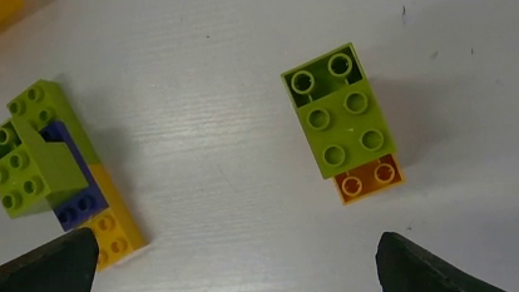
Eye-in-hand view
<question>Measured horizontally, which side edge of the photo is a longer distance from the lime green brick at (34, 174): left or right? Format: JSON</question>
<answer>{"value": "right"}</answer>
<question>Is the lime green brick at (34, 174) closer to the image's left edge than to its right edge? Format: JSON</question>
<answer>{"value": "yes"}</answer>
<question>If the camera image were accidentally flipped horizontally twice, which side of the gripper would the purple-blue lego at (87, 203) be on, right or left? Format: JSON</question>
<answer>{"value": "left"}</answer>
